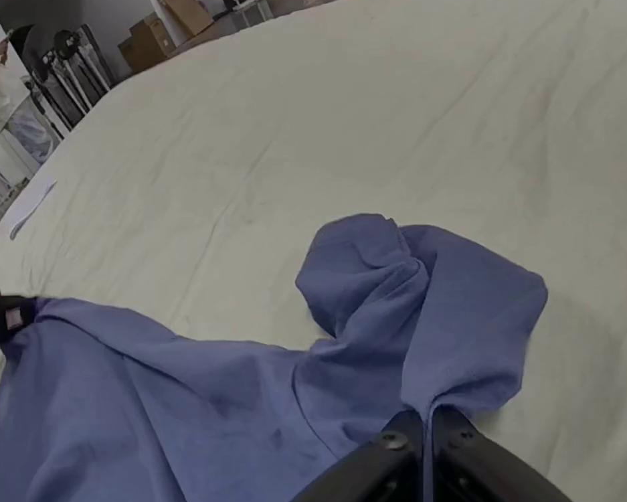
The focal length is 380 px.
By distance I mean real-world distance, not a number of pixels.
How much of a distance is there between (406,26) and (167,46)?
5.328 metres

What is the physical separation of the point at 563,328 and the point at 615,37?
1.068 feet

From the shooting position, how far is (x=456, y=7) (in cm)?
42.2

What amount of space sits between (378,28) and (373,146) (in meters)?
0.290

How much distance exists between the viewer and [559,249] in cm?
16.5

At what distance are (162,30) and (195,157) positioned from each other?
534.8 cm

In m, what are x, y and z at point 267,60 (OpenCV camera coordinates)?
(-0.086, -0.287, 0.547)

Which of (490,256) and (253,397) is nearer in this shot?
(490,256)

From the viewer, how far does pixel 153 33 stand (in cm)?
440.2

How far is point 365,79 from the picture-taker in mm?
364

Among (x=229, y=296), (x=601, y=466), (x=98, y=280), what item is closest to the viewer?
(x=601, y=466)

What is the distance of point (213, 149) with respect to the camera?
0.409 metres

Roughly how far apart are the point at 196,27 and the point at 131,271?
5.526 meters

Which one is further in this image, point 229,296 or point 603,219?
point 229,296

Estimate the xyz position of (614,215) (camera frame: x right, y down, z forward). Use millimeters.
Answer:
(159, -20, 158)

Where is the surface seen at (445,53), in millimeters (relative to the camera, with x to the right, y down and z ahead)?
(123, -205, 340)

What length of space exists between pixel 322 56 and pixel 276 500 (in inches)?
18.72

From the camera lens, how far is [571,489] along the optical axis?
10.4 cm

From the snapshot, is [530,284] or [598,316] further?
[530,284]

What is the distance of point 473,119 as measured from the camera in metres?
0.254

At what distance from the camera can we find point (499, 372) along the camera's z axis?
14.9 centimetres

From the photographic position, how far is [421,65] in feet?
1.119

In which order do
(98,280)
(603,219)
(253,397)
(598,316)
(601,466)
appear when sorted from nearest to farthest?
1. (601,466)
2. (598,316)
3. (603,219)
4. (253,397)
5. (98,280)
